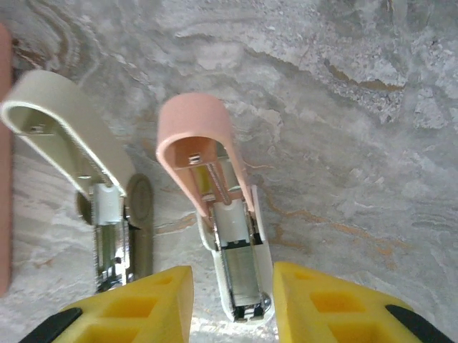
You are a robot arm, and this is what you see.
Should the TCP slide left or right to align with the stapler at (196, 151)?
left
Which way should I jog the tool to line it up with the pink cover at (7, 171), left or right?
left
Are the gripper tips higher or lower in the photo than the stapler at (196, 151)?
lower
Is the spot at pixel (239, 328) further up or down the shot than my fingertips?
down
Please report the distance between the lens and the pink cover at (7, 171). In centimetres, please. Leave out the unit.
15.7
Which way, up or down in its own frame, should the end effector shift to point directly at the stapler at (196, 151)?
up
